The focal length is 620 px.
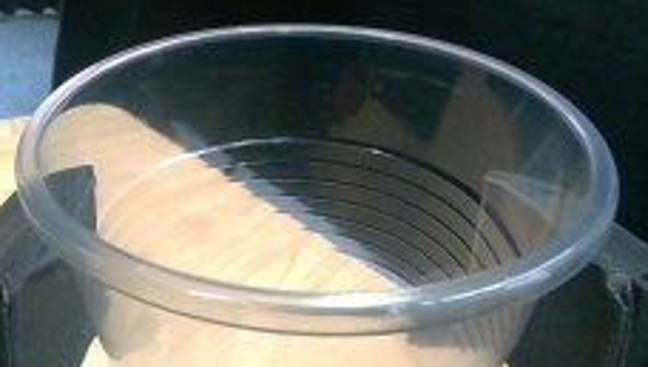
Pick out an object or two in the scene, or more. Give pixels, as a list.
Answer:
- clear plastic cup [311,322]

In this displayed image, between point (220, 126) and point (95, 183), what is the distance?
3.8cm

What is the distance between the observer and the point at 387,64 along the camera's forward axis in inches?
4.66

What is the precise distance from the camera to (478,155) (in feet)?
0.347

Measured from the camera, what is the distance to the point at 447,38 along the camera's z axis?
3.880 ft

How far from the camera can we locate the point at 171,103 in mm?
113

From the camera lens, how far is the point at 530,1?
3.607ft

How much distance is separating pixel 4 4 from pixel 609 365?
264.3cm

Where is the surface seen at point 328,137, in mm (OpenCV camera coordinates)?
(0, -10, 132)

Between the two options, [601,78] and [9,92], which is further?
[9,92]

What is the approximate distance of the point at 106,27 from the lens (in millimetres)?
1361

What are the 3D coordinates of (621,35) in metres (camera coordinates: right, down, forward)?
(0.455, -0.230, 1.042)

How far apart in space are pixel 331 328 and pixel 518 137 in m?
0.052

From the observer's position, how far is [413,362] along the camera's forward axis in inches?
2.63

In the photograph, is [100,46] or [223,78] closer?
[223,78]

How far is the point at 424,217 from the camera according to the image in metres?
0.124

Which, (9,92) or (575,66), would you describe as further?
(9,92)
